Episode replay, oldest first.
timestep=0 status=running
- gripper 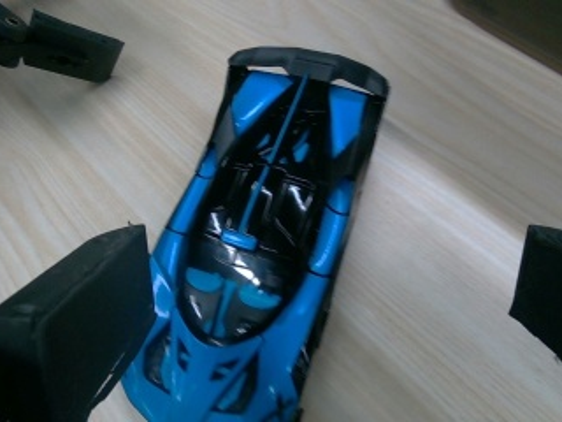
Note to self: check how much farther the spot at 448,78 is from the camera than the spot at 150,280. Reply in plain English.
The spot at 448,78 is farther by 10.7 cm.
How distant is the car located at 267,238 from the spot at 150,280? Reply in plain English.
The distance is about 5.5 cm.
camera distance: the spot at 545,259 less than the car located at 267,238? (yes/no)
yes
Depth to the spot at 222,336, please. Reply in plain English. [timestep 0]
12.2 cm or so.
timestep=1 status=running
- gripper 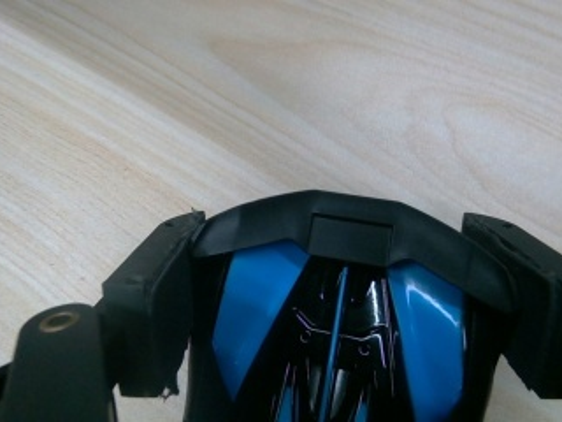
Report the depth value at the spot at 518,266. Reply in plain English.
I'd say 7.2 cm.
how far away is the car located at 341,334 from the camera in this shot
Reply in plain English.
7.6 cm or so.
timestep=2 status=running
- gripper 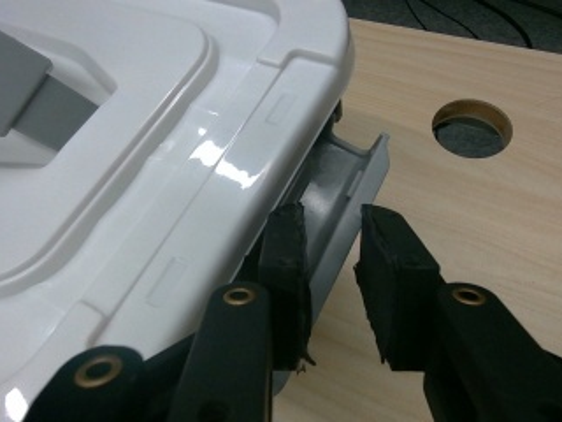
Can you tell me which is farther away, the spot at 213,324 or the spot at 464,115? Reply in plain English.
The spot at 464,115.
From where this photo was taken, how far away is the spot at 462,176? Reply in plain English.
The spot at 462,176 sits about 22.9 cm away.
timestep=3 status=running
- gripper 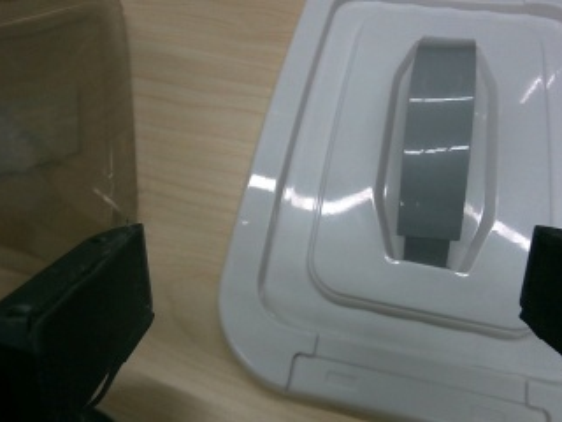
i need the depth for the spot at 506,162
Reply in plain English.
17.8 cm from the camera.
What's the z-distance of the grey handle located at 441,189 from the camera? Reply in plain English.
It's 14.2 cm away.
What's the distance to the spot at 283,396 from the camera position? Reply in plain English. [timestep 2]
19.0 cm or so.
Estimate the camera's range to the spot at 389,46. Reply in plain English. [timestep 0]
Approximately 20.4 cm.
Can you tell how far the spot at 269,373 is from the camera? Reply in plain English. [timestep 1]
Roughly 7.8 cm from the viewpoint.
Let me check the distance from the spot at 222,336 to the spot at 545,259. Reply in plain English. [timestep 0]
It comes to 9.1 cm.
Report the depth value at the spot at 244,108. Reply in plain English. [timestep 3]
Close to 21.2 cm.
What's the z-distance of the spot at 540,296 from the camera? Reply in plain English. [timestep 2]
Approximately 18.8 cm.
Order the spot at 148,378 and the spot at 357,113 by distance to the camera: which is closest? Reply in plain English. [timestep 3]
That would be the spot at 148,378.
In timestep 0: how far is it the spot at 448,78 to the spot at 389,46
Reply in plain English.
Estimated: 3.7 cm.
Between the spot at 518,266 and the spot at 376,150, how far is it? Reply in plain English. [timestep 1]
6.4 cm
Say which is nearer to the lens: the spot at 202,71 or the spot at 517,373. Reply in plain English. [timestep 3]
the spot at 517,373
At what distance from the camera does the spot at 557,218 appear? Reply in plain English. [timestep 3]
It's 16.3 cm away.
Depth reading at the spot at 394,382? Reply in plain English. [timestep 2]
About 18.3 cm.
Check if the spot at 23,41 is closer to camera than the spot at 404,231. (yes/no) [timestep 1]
no
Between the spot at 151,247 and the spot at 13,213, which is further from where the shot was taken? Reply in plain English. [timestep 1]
I'd go with the spot at 13,213.
